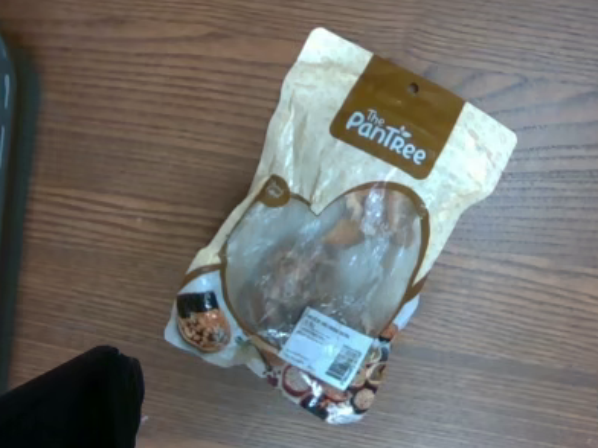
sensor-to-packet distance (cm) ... 30.6
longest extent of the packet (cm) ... 21.7
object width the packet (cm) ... 12.9
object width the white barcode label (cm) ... 4.8
